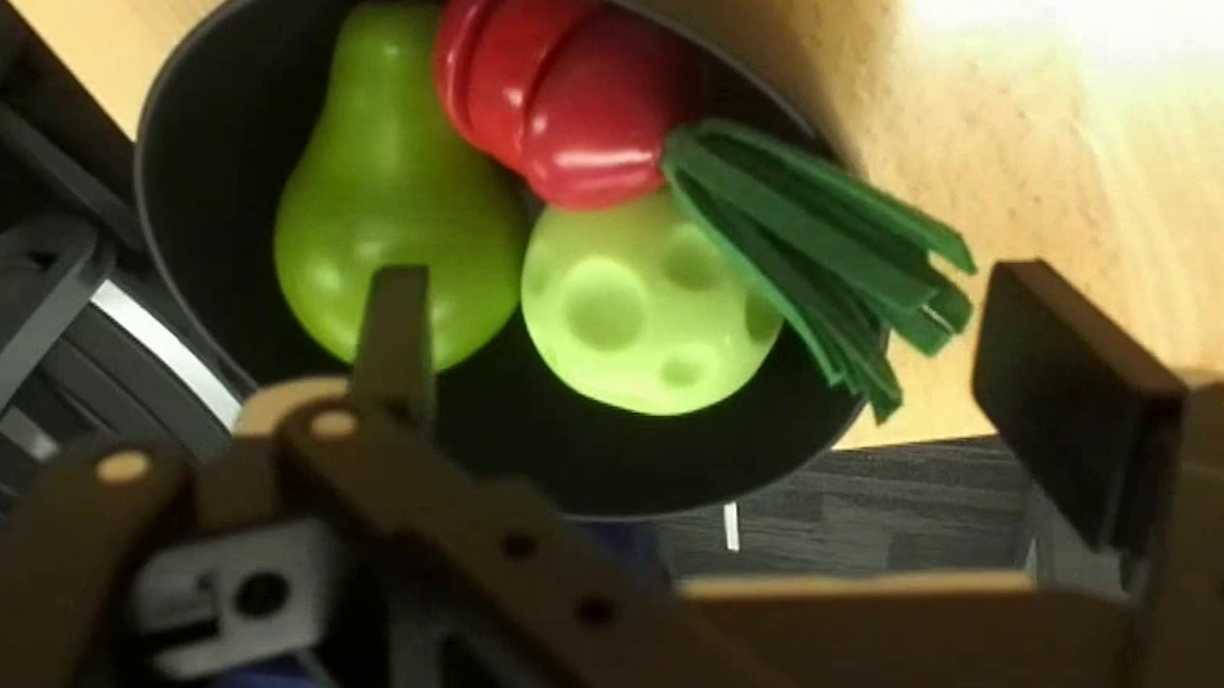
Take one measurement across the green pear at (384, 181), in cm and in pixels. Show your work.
Physical span ≈ 5.4 cm
Edge pixels: (296, 167), (522, 204)
Apparent span = √((522 − 296)² + (204 − 167)²) = 229 px
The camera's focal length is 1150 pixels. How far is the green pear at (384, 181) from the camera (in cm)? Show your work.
Depth = focal length × physical span ÷ apparent span = 1150 × 5.4 ÷ 229 = 27.1 cm
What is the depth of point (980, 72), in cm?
25.9
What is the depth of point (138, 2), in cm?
30.7
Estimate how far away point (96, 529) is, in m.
0.099
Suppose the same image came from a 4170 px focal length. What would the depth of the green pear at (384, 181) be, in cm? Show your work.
Depth = focal length × physical span ÷ apparent span = 4170 × 5.4 ÷ 229 = 98.3 cm
